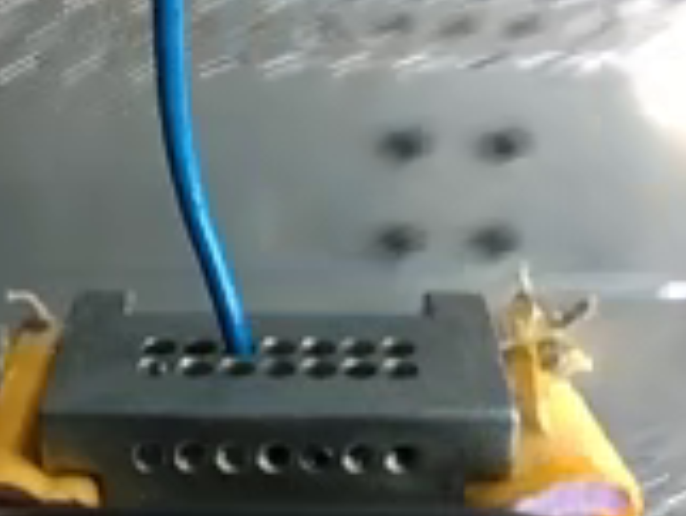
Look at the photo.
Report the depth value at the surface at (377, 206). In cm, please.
40.8
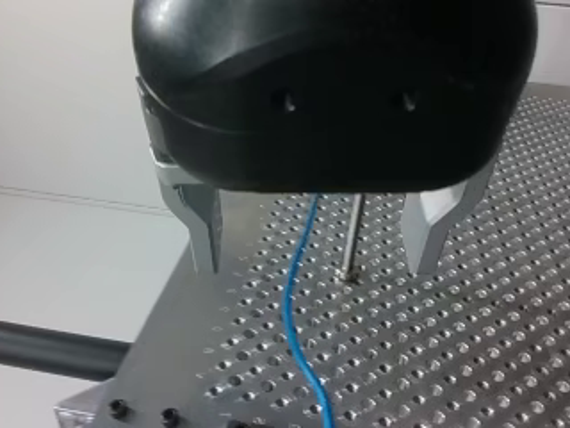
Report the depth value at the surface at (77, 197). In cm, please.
165.1
